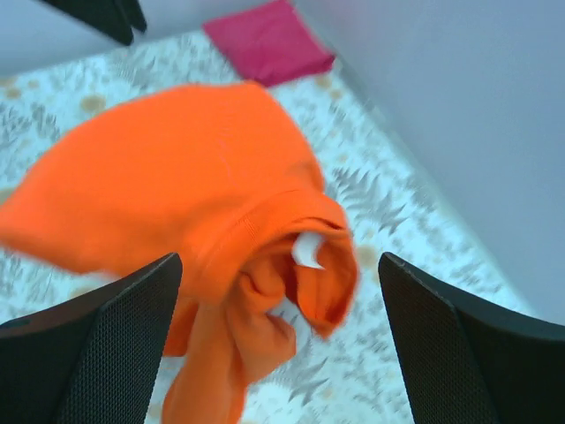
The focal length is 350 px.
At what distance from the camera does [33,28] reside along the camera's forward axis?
2.076 ft

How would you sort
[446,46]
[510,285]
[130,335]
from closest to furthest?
[130,335] < [446,46] < [510,285]

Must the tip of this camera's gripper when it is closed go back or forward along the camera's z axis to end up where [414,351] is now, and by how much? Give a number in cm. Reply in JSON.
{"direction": "back", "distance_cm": 3.9}

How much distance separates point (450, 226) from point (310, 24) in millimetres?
555

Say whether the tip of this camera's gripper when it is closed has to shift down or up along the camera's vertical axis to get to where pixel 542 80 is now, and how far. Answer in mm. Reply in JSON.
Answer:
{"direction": "up", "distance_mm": 191}

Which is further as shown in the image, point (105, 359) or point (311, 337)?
point (311, 337)

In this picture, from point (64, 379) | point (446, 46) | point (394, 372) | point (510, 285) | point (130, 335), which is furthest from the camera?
point (510, 285)

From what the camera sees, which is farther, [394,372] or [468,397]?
[394,372]

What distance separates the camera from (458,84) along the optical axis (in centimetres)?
54.2

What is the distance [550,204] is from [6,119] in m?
0.88

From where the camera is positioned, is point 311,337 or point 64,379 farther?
point 311,337

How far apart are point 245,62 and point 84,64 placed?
318mm

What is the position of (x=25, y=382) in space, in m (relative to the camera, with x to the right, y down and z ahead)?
(-0.045, 0.029, 0.060)

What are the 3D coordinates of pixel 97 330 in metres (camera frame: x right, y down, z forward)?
(-0.044, 0.027, 0.082)

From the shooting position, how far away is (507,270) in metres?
0.59

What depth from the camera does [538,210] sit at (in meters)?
0.50

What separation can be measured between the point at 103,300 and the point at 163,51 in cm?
75.2

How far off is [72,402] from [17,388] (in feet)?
0.06

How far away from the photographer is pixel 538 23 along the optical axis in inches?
16.49

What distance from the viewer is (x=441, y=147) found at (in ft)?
2.02

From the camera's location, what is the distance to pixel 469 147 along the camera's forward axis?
1.858ft

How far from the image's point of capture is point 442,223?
61.2 centimetres

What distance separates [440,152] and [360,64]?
0.26 metres

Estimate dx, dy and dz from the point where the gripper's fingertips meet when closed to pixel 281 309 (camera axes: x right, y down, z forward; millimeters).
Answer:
(-1, 119, 363)

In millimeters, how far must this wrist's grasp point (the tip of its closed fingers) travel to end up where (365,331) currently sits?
413

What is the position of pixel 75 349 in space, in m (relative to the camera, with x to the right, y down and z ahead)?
(-0.045, 0.029, 0.074)

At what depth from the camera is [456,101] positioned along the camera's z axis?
1.825ft
